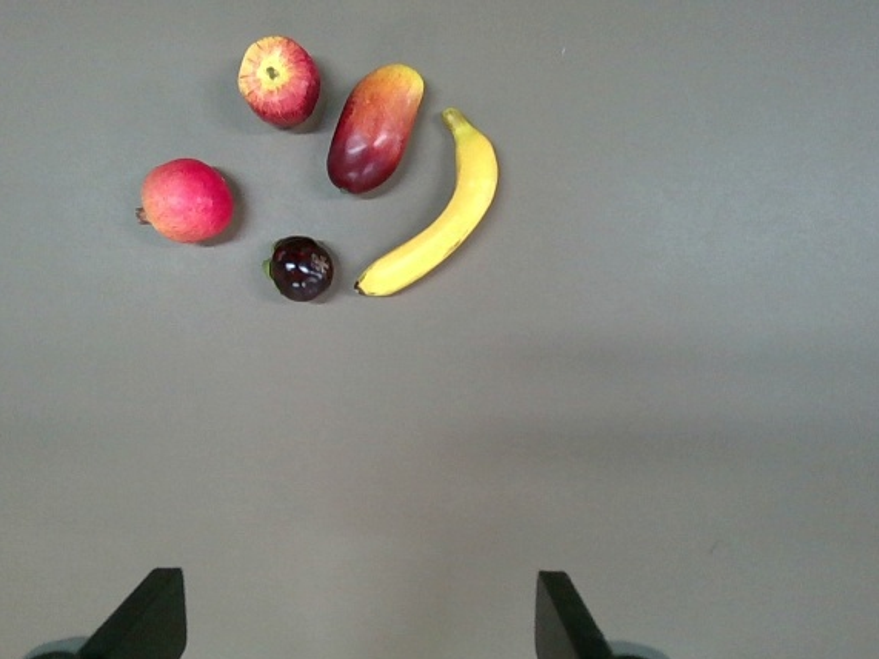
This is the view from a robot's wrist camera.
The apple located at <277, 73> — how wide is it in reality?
Approx. 68 mm
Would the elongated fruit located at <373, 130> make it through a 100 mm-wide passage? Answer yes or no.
Yes
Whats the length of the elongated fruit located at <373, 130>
Approx. 116 mm
